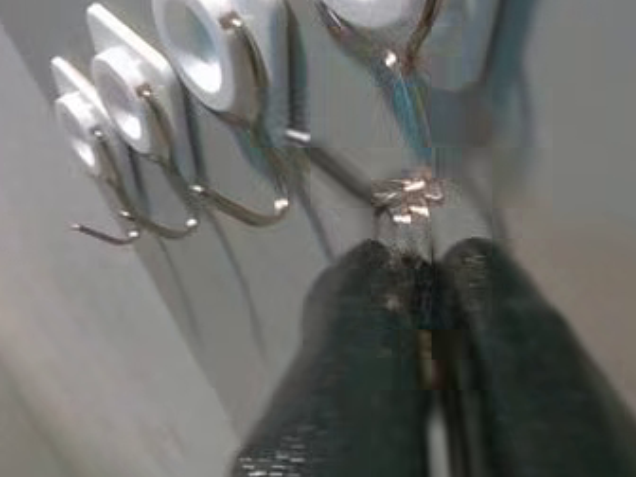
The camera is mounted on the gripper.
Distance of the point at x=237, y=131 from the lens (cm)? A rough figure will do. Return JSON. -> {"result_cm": 17}
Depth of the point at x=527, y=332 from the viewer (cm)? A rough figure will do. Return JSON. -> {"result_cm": 8}
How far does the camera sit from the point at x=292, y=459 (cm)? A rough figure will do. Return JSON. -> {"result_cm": 6}
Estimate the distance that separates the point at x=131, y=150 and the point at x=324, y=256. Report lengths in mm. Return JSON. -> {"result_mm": 105}
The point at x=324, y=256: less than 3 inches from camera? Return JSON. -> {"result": false}
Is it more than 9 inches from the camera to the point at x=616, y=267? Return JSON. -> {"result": false}
